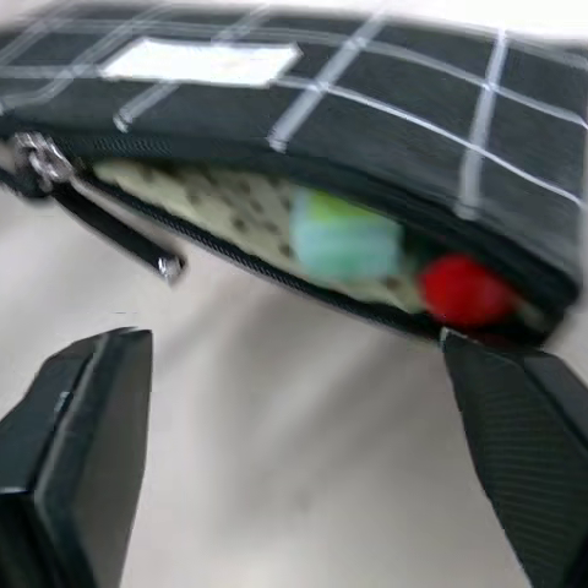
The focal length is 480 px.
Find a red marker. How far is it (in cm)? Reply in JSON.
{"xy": [468, 290], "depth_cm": 9.1}
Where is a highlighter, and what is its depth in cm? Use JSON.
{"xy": [344, 239], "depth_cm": 10.5}
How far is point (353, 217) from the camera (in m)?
0.103
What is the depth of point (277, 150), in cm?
10.2
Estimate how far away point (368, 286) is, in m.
0.109
